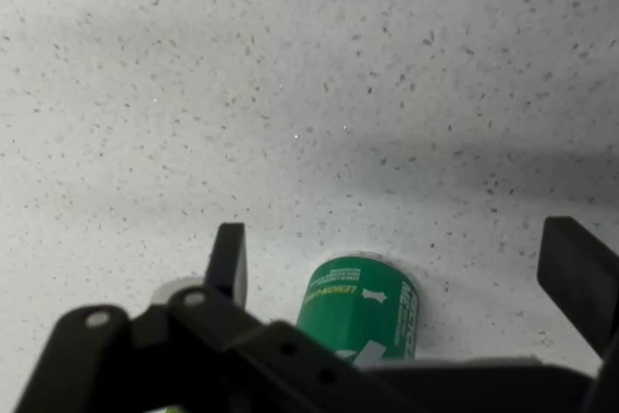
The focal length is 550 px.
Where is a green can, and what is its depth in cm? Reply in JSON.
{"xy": [360, 305], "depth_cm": 24.3}
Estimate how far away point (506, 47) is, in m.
0.197
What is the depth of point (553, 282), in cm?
15.3
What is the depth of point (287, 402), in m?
0.082
